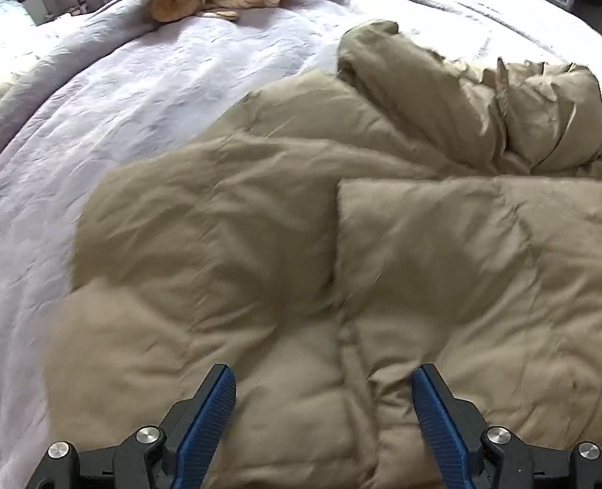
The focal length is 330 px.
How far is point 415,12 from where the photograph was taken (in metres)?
0.408

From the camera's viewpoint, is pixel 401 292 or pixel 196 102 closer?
pixel 401 292

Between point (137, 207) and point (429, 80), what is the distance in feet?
0.594

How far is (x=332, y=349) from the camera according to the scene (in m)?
0.118

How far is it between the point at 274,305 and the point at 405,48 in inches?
7.08

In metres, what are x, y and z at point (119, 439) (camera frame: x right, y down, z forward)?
(-0.074, 0.074, 0.099)

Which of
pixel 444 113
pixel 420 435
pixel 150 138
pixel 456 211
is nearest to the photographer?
pixel 420 435

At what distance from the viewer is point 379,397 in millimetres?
106

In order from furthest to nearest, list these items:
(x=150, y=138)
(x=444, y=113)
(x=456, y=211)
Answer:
1. (x=150, y=138)
2. (x=444, y=113)
3. (x=456, y=211)

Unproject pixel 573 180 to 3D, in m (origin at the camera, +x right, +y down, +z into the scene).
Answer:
(0.165, -0.046, 0.148)

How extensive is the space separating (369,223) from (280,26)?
391 mm

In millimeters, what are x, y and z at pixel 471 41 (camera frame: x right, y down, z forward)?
(227, -292, 348)

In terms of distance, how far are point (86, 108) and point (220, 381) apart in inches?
16.10

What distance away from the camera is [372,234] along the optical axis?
12.6 cm

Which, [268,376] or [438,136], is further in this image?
[438,136]

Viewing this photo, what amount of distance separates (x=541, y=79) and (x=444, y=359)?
23.3cm

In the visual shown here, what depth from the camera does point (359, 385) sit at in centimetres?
10.9

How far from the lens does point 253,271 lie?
13.2 centimetres

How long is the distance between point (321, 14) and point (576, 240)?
1.512 ft

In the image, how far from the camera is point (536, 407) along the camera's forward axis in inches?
3.56

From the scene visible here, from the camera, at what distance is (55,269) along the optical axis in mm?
194

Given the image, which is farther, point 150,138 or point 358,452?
point 150,138

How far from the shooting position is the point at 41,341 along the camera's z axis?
16.3 centimetres
